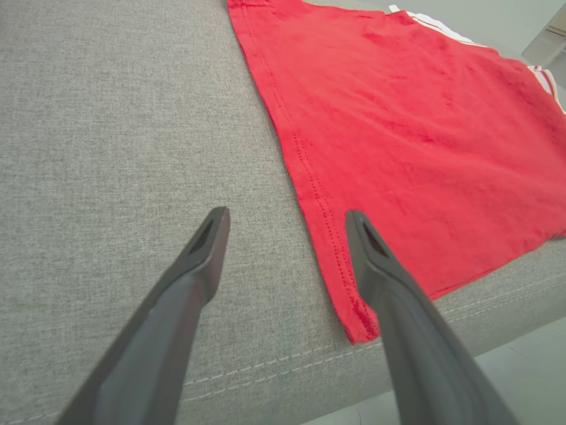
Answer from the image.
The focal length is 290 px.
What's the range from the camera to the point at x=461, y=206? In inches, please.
7.9 in
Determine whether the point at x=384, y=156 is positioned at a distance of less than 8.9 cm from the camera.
no
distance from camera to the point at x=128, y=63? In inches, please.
6.9 in
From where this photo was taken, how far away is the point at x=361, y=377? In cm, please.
15.9 cm
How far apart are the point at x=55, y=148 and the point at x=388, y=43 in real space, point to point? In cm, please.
29.6 cm
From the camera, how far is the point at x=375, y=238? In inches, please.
3.5 in
